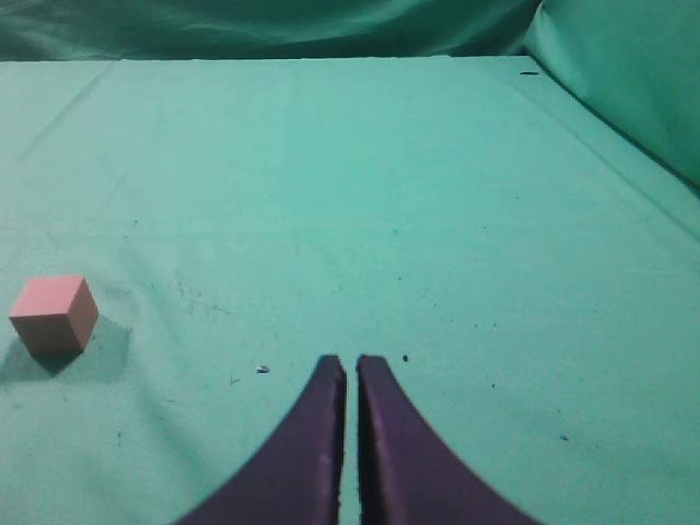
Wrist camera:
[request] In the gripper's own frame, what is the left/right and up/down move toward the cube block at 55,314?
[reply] 5.8 in to the left; 2.9 in down.
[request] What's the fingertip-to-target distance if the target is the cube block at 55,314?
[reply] 8.5 in.
